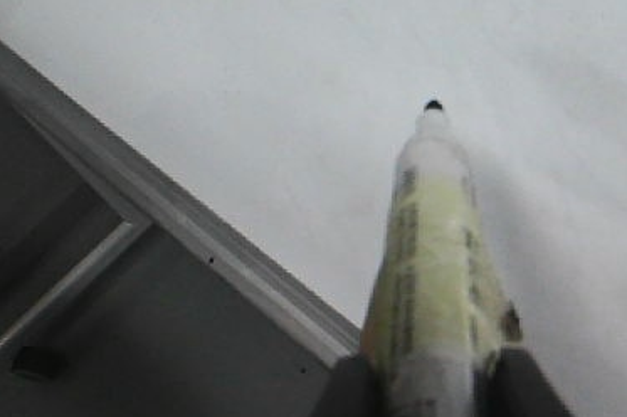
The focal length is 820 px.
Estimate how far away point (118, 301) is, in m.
1.261
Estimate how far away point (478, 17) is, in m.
0.221
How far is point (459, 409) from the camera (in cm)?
10.0
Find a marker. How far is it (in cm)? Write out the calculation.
Location: (441, 316)
Endpoints: (365, 353), (491, 364)
Size in pixels = sqrt((491 - 365)^2 + (364 - 353)^2) = 126 px
Real size ≈ 1.8 cm
Depth = focal length * real size / size in pixels = 820 * 1.8 / 126 = 11.7 cm
